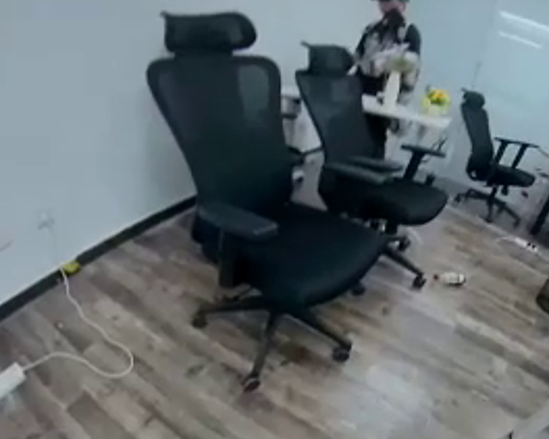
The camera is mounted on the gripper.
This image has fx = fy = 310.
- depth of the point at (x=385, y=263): 1.75 metres.
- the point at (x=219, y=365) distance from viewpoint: 1.08 metres.
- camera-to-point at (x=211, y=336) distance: 1.21 metres.
